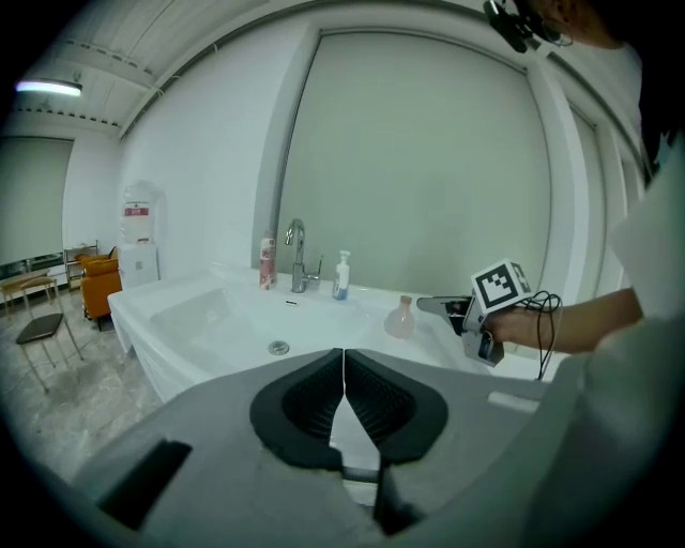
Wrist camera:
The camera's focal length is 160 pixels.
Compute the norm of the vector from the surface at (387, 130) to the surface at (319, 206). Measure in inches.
20.9
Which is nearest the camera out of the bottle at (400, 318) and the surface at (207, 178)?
bottle at (400, 318)
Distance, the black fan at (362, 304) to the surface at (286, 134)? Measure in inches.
Not in frame.
